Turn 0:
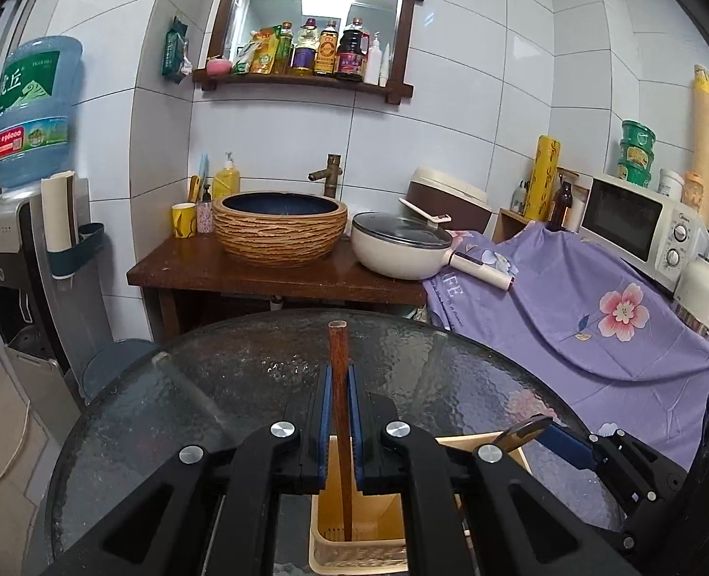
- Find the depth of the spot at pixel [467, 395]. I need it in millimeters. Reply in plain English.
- 427 mm from the camera.
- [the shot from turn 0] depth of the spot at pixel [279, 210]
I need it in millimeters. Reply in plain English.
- Somewhere near 928 mm.
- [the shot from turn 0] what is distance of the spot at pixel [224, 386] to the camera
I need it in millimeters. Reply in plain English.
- It's about 374 mm away.
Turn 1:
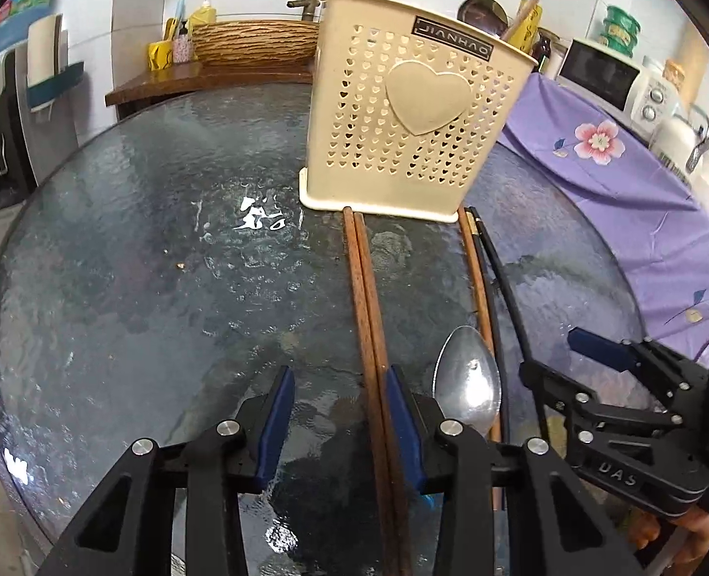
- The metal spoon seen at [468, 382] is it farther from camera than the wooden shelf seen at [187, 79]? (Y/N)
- N.
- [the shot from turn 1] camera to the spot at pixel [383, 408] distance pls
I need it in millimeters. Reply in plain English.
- Looks like 127 mm.
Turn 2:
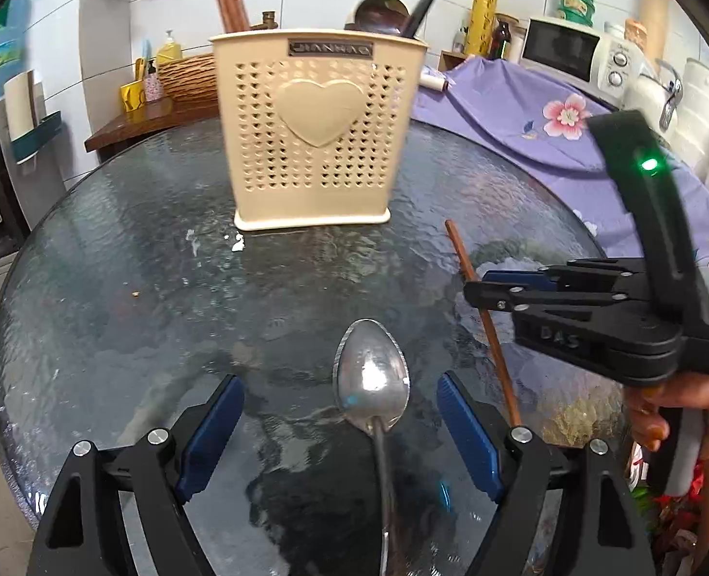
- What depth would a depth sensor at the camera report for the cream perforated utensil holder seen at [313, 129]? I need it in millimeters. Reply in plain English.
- I'd estimate 178 mm.
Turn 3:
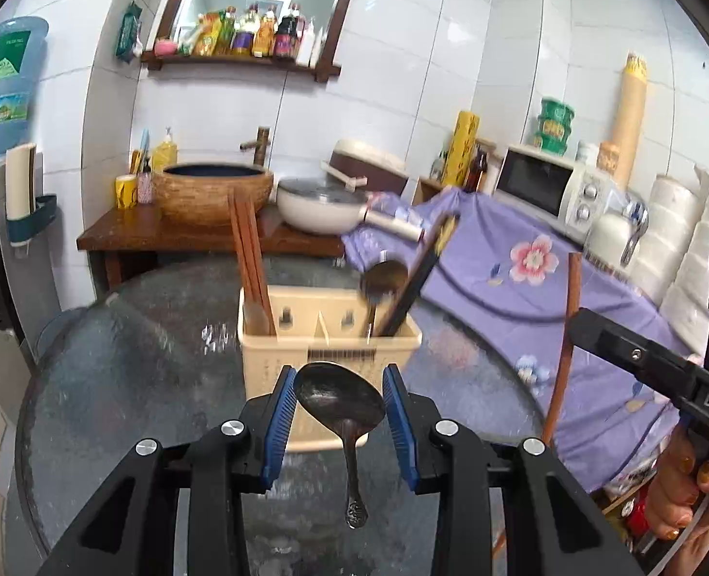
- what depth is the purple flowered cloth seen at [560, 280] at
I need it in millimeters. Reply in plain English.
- Roughly 680 mm from the viewpoint.
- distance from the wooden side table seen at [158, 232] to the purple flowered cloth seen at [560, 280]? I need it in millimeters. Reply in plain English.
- Around 1103 mm, point to point.
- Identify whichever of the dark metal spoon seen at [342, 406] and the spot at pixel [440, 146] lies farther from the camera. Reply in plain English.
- The spot at pixel [440, 146], it's more distant.
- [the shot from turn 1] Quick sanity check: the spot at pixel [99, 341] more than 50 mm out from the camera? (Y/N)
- Y.
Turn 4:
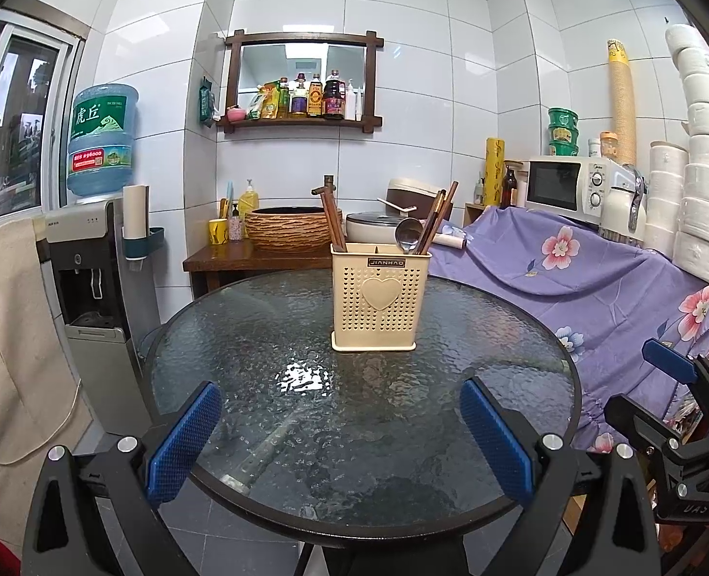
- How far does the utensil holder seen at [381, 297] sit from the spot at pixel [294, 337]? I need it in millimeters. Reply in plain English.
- roughly 168 mm
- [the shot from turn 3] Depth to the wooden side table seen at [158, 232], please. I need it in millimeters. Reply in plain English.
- Around 663 mm.
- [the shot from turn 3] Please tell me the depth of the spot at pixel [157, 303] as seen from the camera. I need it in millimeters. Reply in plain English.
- 421 mm, roughly.
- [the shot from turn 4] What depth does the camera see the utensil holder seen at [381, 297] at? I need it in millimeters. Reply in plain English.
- Depth: 425 mm.
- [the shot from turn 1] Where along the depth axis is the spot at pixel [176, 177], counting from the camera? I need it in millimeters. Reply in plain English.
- The camera is 215 mm from the spot at pixel [176, 177].
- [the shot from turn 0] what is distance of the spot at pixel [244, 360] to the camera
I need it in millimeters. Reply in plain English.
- Estimated at 427 mm.
